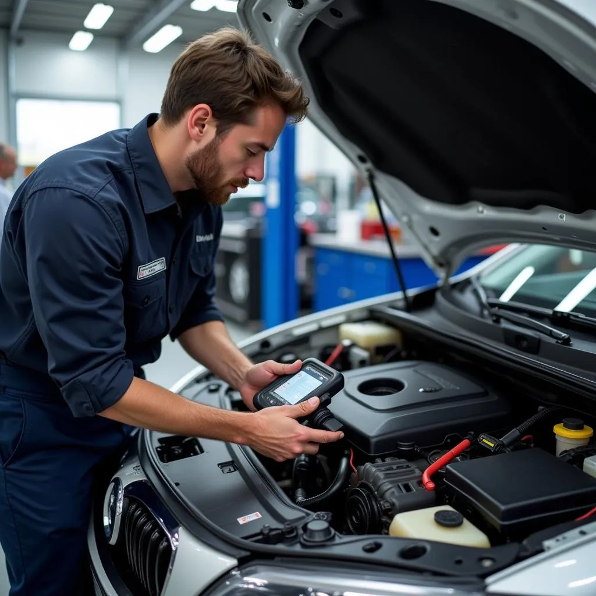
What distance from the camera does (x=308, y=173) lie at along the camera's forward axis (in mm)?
13523

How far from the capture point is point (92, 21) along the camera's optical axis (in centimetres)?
641

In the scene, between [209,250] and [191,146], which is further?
[209,250]

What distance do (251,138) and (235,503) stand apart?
0.75m

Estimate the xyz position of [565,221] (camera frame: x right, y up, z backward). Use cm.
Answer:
(66, 19, -152)

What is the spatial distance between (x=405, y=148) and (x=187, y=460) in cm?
105

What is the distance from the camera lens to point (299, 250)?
6055 millimetres

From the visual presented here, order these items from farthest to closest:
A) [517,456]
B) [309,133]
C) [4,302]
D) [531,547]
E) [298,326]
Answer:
[309,133] → [298,326] → [4,302] → [517,456] → [531,547]

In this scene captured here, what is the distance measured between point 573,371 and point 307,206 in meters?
7.08

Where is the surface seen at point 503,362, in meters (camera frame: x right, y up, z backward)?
(0.50, -0.16, -1.48)

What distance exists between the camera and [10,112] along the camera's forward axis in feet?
26.1

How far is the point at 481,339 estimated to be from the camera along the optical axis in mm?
1648

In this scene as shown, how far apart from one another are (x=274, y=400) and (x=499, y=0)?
35.3 inches

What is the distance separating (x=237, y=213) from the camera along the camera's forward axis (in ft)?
25.7

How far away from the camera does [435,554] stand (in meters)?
0.95

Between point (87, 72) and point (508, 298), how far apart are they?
7.69m

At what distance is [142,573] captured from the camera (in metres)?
1.23

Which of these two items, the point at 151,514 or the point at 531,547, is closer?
the point at 531,547

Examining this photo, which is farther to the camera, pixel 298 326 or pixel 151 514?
pixel 298 326

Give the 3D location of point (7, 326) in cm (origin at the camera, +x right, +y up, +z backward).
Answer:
(-67, -7, -141)

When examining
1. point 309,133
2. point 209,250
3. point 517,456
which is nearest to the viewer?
point 517,456

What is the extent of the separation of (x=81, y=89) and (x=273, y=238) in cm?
493

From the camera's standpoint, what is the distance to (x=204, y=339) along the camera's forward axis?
5.85 feet
